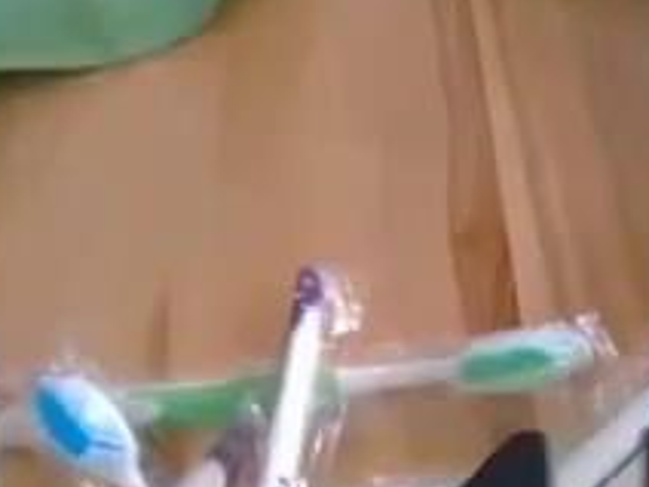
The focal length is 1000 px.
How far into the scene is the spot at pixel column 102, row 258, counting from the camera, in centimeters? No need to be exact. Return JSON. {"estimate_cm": 32}
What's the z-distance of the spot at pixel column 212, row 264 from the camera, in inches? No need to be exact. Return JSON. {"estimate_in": 12}
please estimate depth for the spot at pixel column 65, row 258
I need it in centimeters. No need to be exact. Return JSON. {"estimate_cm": 33}
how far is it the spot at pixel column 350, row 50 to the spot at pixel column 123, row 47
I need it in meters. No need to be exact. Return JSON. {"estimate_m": 0.10}
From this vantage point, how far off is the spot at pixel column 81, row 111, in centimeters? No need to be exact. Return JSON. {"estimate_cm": 36}
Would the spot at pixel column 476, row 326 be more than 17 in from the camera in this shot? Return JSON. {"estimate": false}
